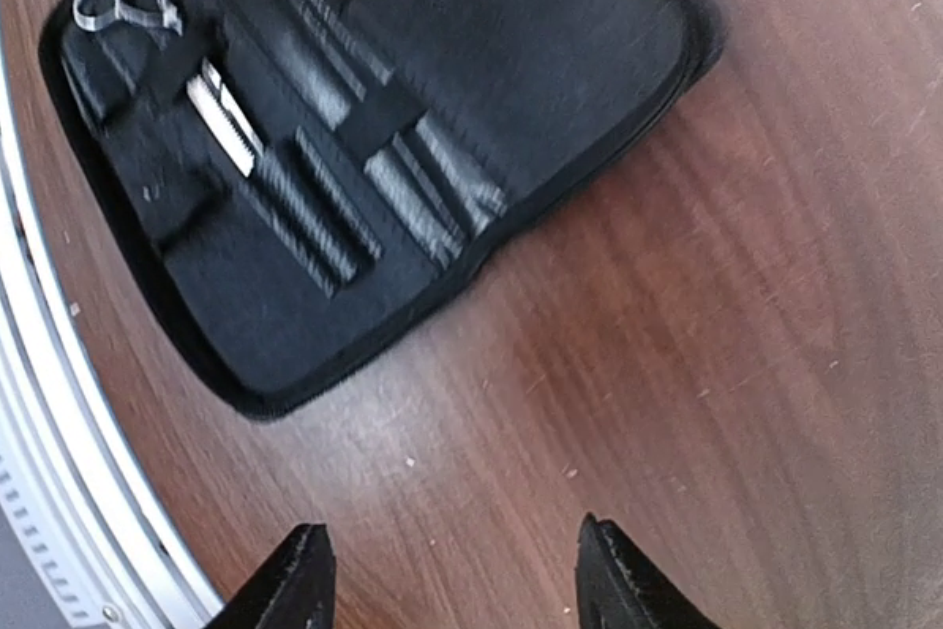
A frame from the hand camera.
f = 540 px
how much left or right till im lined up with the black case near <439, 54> left by 0.004 m
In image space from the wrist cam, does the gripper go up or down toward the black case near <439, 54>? up
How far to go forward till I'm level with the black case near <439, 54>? 0.114 m
